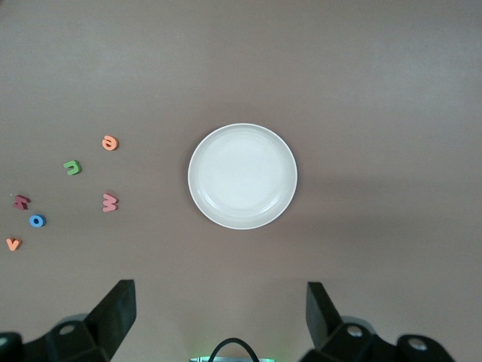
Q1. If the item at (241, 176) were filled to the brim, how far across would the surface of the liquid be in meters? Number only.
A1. 0.19

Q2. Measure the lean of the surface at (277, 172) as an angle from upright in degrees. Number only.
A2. 73

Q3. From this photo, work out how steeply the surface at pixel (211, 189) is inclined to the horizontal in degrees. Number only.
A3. 9

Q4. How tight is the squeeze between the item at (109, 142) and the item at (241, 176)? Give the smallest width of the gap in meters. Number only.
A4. 0.14

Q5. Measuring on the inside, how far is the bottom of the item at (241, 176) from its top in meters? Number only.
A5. 0.02

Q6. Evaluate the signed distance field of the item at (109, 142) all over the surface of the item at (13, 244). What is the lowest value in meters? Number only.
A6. 0.26

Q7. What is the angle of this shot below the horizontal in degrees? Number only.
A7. 76

